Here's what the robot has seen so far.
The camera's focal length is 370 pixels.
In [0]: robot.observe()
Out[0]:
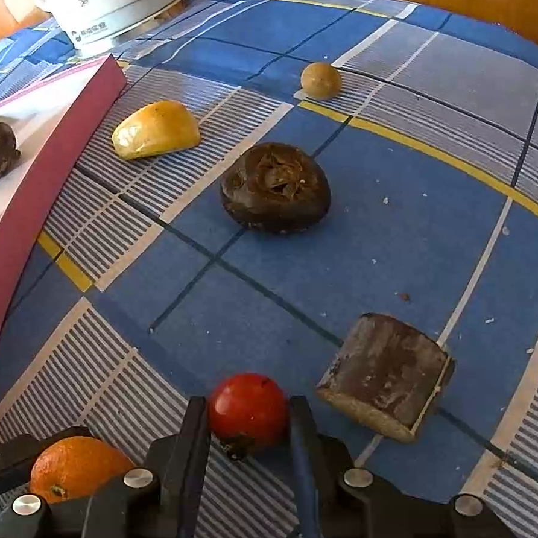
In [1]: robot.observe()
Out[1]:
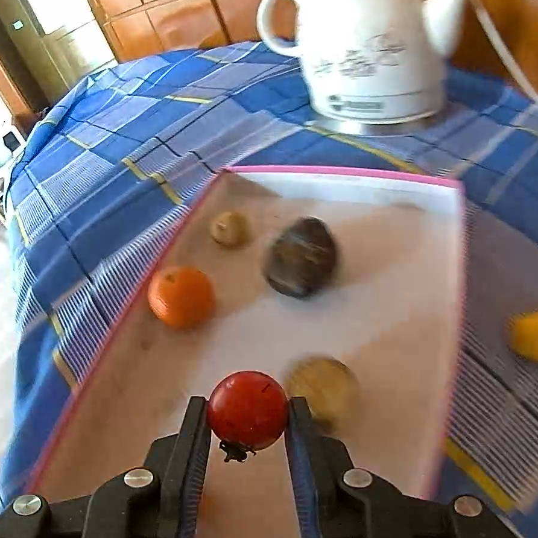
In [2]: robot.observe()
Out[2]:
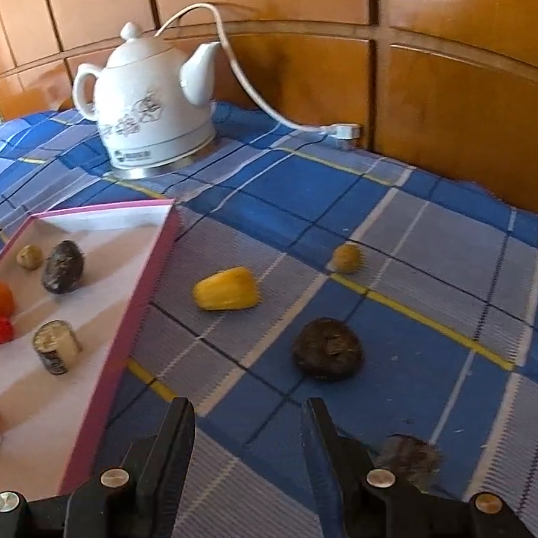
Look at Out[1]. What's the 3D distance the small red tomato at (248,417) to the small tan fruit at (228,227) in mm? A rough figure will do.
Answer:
Looks like 173 mm.
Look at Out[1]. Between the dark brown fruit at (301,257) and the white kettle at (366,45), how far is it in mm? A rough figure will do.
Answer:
About 209 mm, straight-line.
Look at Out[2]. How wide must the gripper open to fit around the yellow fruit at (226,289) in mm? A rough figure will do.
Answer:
That'd be about 30 mm.
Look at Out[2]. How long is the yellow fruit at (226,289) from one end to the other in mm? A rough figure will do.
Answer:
Probably 49 mm.
